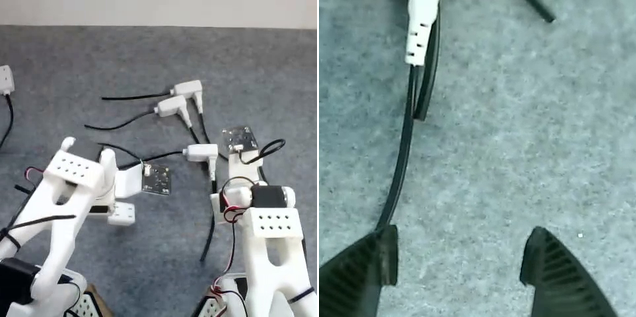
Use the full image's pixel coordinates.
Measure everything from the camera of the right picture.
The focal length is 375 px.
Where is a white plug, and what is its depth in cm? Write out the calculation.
Location: (426, 0)
Edge pixels: (408, 8), (436, 17)
Size in the image = sqrt((436 - 408)^2 + (17 - 8)^2) = 29 px
True size: about 1.0 cm
Distance = focal length * true size / size in the image = 375 * 1.0 / 29 = 12.9 cm
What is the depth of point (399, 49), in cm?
15.4
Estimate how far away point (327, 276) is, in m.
0.099
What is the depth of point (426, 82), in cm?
15.4
